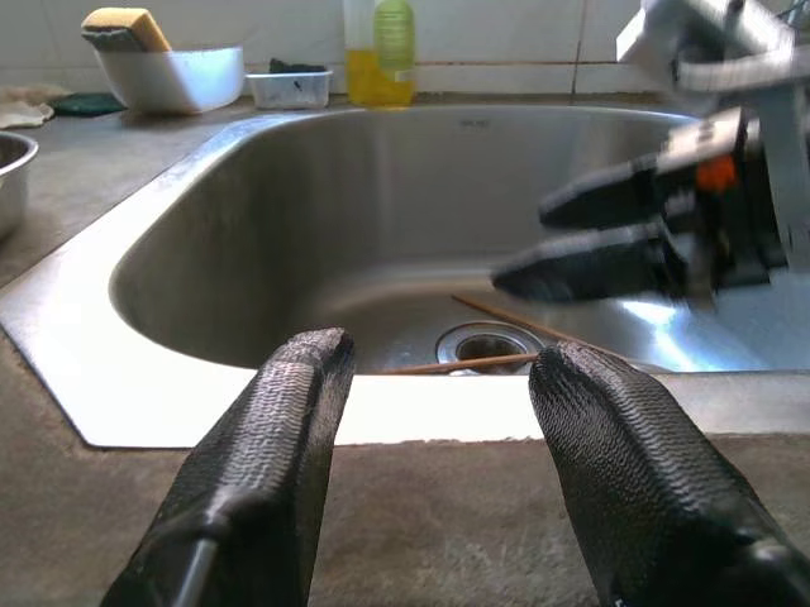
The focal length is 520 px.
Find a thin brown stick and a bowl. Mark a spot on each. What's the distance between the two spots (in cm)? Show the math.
Thin brown stick: pixel (476, 363), depth ≈ 47.7 cm
Bowl: pixel (175, 81), depth ≈ 45.1 cm
Offset in the image plane ≈ 36.6 cm
Depth offset = 47.7 - 45.1 = 2.6 cm
Distance = √(offset in the image plane² + depth offset²) = √(36.6² + 2.6²) = 36.7 cm
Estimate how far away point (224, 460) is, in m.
0.063
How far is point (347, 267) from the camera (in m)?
0.535
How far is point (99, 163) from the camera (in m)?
0.341
